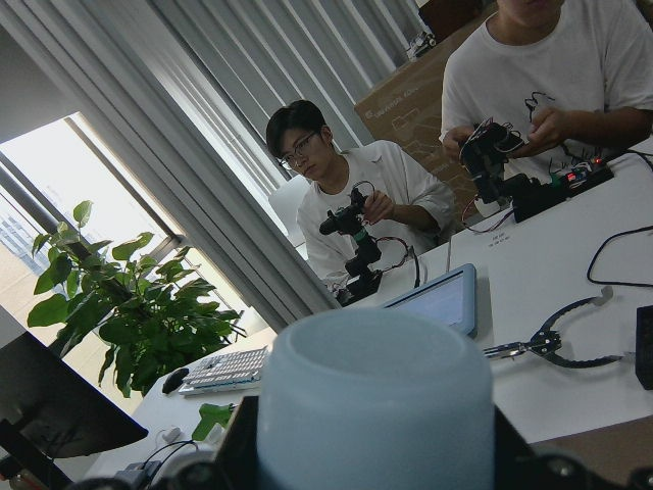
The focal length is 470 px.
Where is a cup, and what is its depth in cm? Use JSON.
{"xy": [374, 400], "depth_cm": 9.7}
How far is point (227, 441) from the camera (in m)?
0.123
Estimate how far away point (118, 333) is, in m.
2.860
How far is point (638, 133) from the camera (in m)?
1.197
